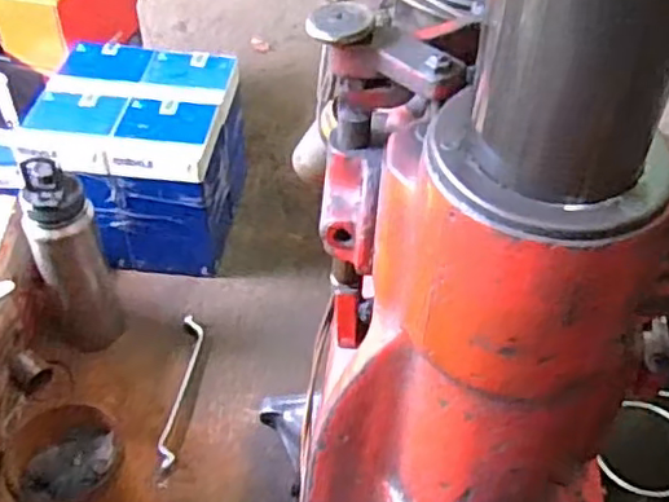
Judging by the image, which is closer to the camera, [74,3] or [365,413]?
[365,413]

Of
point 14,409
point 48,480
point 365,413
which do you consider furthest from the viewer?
point 14,409

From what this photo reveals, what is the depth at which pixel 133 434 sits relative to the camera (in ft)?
3.08

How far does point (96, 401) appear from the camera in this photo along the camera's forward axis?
38.77 inches

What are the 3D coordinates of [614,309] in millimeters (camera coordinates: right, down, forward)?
(101, 21, 285)

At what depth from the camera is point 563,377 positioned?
31.2 centimetres

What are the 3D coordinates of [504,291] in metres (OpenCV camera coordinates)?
(0.059, 0.014, 0.277)

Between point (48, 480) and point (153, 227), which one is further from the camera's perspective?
point (153, 227)

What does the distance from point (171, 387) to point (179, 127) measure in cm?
32.8

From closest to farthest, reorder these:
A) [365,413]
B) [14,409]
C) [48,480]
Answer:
[365,413] → [48,480] → [14,409]

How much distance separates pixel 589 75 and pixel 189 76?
3.010ft

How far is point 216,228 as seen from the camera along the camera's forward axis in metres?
1.11

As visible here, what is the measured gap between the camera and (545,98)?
24.7 centimetres

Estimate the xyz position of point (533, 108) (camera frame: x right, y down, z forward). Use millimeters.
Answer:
(63, -45, 250)

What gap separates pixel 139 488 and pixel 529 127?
0.75m

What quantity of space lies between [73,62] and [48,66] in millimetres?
60

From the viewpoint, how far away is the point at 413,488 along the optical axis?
41.3 centimetres

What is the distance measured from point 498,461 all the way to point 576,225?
0.15 metres

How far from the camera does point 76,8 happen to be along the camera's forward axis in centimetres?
112.1

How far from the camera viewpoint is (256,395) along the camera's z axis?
1.00m

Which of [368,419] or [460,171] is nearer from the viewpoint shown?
[460,171]

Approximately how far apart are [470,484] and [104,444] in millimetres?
463

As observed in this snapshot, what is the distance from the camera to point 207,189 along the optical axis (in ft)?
3.44
